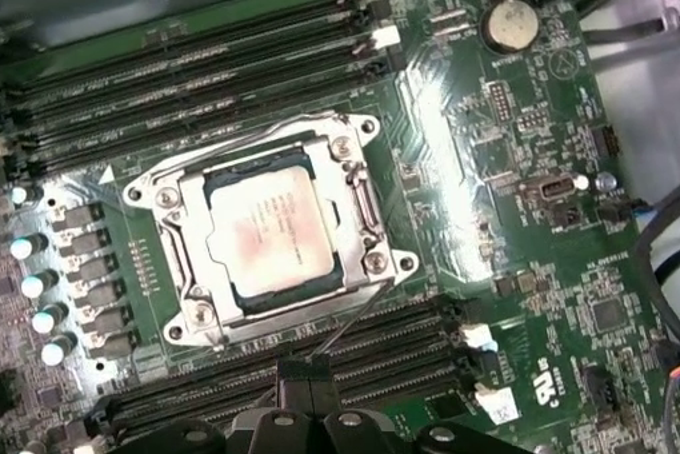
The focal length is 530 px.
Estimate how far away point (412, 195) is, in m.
0.21
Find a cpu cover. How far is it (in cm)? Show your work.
Position in the image: (352, 198)
Edge pixels: (168, 262), (376, 197)
Apparent size = sqrt((376 - 168)^2 + (262 - 197)^2) = 218 px
True size ≈ 8.3 cm
Distance = focal length * true size / apparent size = 530 * 8.3 / 218 = 20.2 cm
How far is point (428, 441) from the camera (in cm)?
10.5
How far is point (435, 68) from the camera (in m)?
0.21
